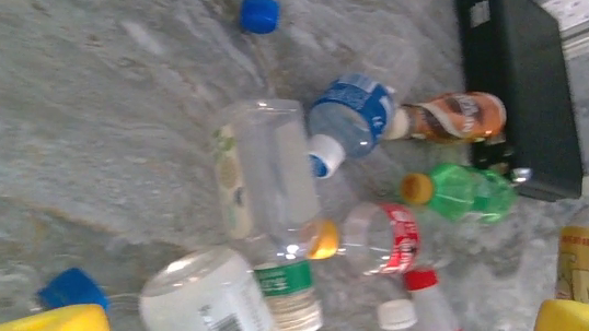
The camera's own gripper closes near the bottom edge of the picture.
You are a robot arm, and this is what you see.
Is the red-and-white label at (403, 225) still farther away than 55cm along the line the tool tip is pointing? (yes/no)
No.
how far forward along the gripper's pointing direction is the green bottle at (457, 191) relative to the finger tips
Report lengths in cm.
30.4cm or so.
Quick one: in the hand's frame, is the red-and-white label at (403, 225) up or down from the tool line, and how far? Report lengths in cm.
Go 12.4cm down.
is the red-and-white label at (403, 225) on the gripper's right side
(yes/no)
Yes.
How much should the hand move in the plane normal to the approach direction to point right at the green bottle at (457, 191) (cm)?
It's 13.7cm to the right and 13.4cm down.
